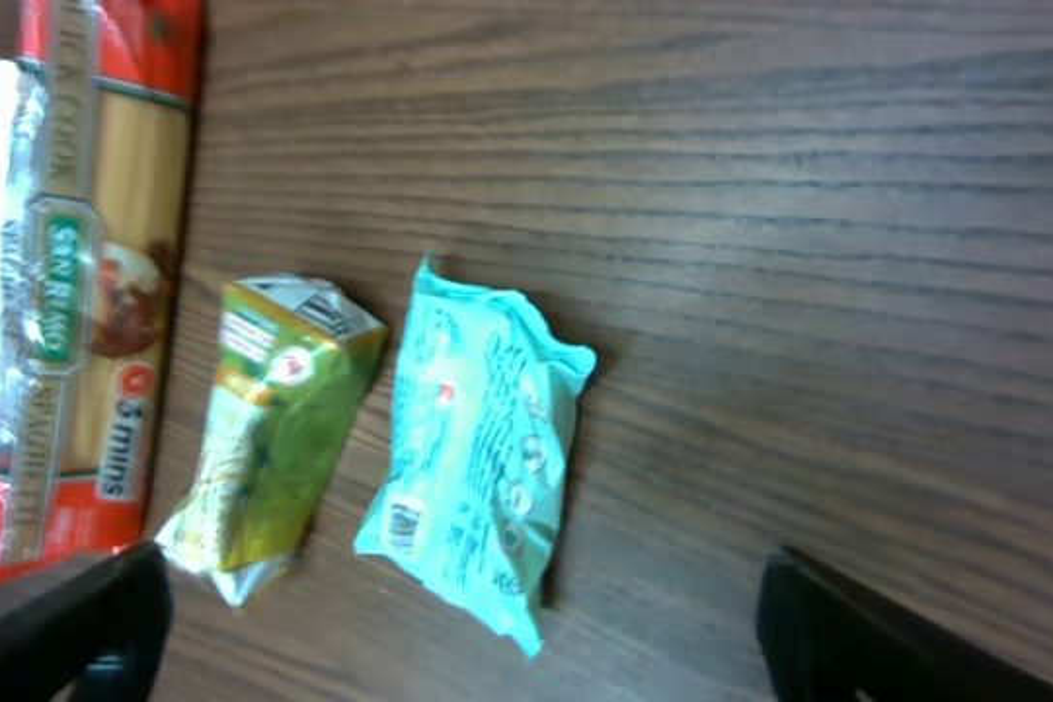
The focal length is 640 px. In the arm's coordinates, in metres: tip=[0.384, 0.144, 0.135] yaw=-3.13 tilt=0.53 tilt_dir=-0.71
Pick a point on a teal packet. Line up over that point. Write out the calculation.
Teal packet: pixel (463, 515)
Going straight down, the gripper lands at: (626, 414)
Error right in the image ≈ -0.052 m
Error up in the image ≈ -0.037 m
Image right, in the arm's axes = (cos(yaw), sin(yaw)) = (cos(-3.13), sin(-3.13)) = (-1.000, -0.012)
Image up, in the arm's axes = (-sin(yaw), cos(yaw)) = (0.012, -1.000)
Move = error right × image right + error up × image up = -0.052 × (-1.000, -0.012) + (-0.037) × (0.012, -1.000) = (0.052, 0.038) m
New position = tip + move = (0.384, 0.144) + (0.052, 0.038) = (0.436, 0.182) m
Distance to move = √(0.052² + 0.038²) = 0.064 m
Lined up before moving (within 0.02 m)? 0.064 ≥ 0.02, so no
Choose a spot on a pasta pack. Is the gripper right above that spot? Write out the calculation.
Pasta pack: pixel (78, 114)
Going straight down, the gripper lands at: (626, 414)
Error right in the image ≈ -0.221 m
Error up in the image ≈ 0.118 m
Image right, in the arm's axes = (cos(yaw), sin(yaw)) = (cos(-3.13), sin(-3.13)) = (-1.000, -0.012)
Image up, in the arm's axes = (-sin(yaw), cos(yaw)) = (0.012, -1.000)
Move = error right × image right + error up × image up = -0.221 × (-1.000, -0.012) + 0.118 × (0.012, -1.000) = (0.222, -0.115) m
New position = tip + move = (0.384, 0.144) + (0.222, -0.115) = (0.606, 0.029) m
Distance to move = √(0.222² + (-0.115)²) = 0.250 m
Lined up (within 0.02 m)? 0.250 ≥ 0.02, so no
